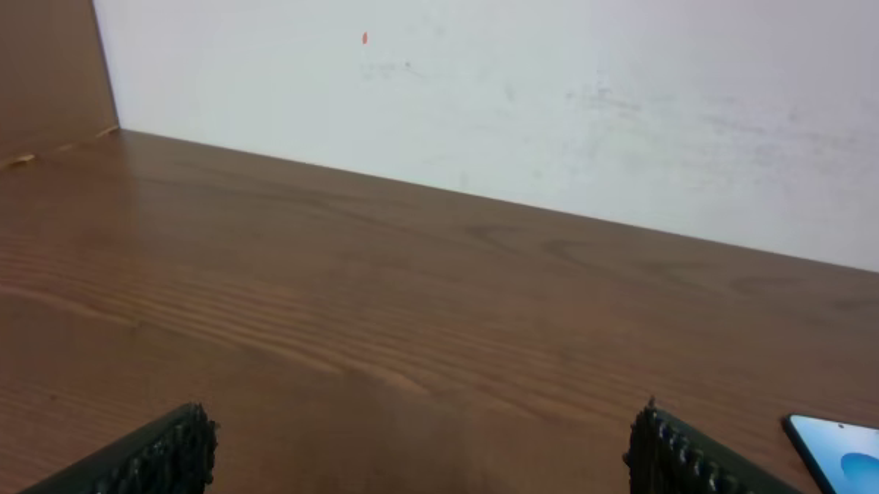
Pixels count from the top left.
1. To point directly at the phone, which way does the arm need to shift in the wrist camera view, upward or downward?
down
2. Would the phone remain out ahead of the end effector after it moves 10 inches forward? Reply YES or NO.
NO
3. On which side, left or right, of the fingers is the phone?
right
